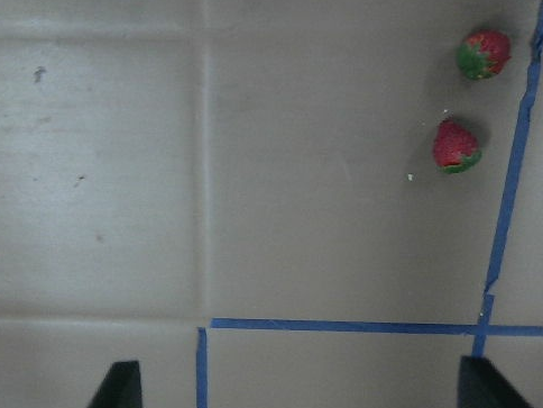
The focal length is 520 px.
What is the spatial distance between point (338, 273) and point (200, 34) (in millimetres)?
218

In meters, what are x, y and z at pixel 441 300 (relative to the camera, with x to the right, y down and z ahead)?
(0.142, 0.080, 0.440)

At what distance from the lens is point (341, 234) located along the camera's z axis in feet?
1.371

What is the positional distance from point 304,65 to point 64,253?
9.67 inches

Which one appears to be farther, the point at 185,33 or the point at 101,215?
the point at 101,215

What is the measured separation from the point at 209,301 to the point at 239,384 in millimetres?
90

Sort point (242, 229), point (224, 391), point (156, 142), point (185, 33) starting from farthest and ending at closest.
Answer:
1. point (224, 391)
2. point (242, 229)
3. point (156, 142)
4. point (185, 33)

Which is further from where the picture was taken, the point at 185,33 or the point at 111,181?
the point at 111,181

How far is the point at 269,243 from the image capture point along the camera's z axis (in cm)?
42.1

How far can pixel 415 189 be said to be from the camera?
0.403 meters

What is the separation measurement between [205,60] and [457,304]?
0.285 metres

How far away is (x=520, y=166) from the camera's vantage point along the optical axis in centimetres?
39.6

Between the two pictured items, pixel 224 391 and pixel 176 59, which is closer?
pixel 176 59

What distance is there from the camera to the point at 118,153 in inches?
15.46

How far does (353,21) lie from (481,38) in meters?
0.085

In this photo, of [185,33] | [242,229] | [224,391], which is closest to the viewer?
[185,33]

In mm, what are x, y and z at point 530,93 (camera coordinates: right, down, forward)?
(187, -80, 375)

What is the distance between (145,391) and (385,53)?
35.8 cm

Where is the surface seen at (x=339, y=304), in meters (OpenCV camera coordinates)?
(0.057, 0.084, 0.442)

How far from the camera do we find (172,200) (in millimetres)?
407

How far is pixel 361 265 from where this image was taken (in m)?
0.428

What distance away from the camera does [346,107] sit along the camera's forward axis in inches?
14.91

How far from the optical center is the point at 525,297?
43.9cm
